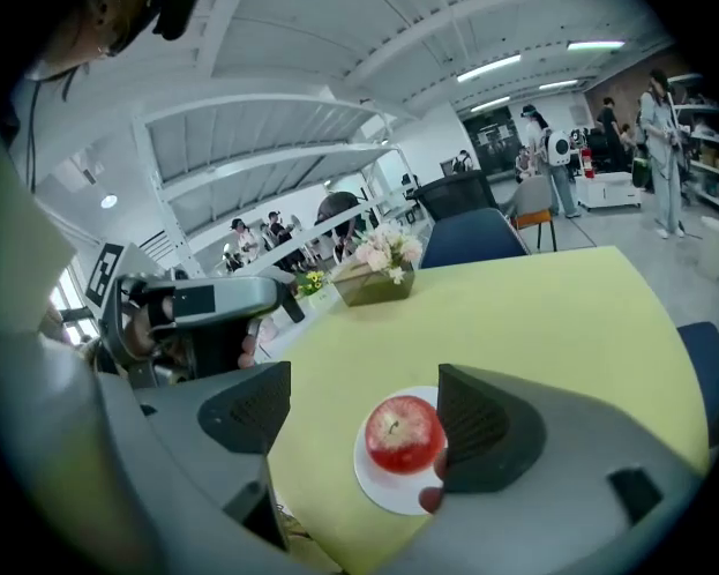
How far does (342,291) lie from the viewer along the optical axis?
1.694ft

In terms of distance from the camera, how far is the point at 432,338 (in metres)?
0.292

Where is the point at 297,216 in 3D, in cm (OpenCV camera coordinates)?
(-196.3, -221.8, 503.2)

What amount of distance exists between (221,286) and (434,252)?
0.728 meters

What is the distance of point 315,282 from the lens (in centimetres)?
87.5

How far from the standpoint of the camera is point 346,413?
241mm

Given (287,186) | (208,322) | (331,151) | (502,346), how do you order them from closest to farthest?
(208,322), (502,346), (331,151), (287,186)

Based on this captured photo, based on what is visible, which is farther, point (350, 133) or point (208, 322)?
point (350, 133)

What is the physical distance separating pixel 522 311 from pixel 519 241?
0.435m

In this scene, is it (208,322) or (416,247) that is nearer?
(208,322)

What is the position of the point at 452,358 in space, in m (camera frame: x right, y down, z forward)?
(0.143, 0.110, 0.239)

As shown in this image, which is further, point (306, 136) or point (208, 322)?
point (306, 136)

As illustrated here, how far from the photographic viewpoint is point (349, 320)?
0.480m

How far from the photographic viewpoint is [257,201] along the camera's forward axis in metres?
1.135

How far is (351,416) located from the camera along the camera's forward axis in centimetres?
23.4

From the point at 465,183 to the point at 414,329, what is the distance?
0.886 meters

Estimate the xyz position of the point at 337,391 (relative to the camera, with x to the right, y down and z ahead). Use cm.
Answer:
(-4.0, 18.9, 28.8)

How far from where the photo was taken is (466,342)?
0.248 meters

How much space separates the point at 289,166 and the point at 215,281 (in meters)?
1.140

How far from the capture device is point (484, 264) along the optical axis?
15.20 inches

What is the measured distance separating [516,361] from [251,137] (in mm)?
1692

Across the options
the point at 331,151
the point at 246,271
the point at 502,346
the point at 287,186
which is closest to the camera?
the point at 502,346

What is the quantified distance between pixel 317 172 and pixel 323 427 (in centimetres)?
158.5
